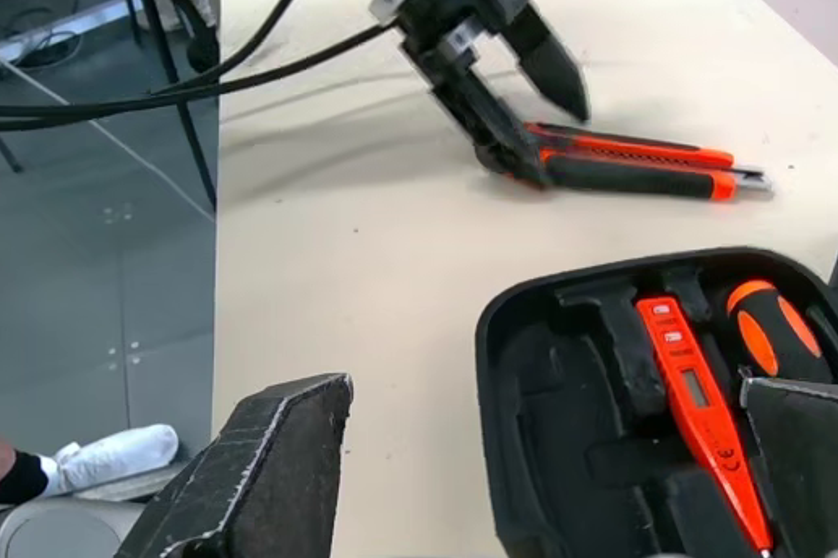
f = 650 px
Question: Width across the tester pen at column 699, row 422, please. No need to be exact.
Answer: 2 cm

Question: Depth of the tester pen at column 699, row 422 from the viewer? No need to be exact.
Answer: 21 cm

